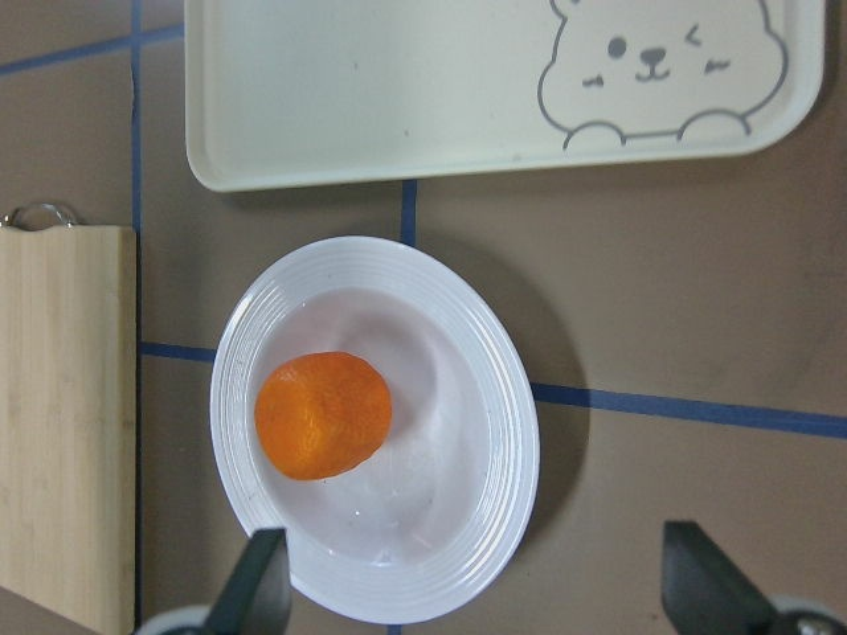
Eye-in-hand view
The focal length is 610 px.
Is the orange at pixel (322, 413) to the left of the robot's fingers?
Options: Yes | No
Yes
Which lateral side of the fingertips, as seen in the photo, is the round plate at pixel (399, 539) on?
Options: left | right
left
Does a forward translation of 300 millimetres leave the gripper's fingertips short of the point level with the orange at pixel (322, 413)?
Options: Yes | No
No
